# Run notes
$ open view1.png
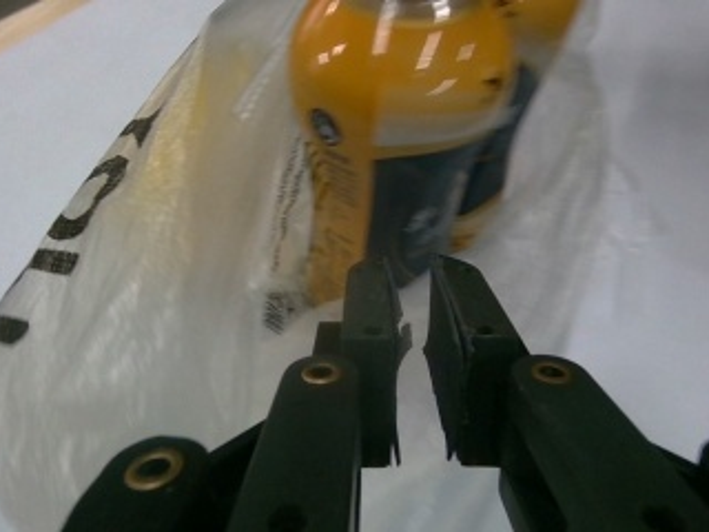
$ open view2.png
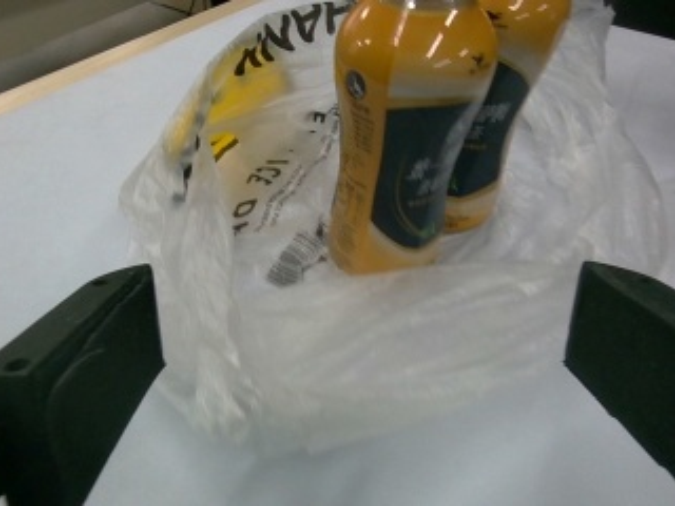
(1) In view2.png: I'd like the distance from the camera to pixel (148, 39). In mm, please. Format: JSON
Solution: {"value_mm": 450}
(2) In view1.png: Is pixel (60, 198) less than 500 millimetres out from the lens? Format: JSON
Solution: {"value": true}
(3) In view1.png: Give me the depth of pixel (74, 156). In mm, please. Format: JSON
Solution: {"value_mm": 282}
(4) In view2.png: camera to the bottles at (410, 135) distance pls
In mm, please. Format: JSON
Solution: {"value_mm": 176}
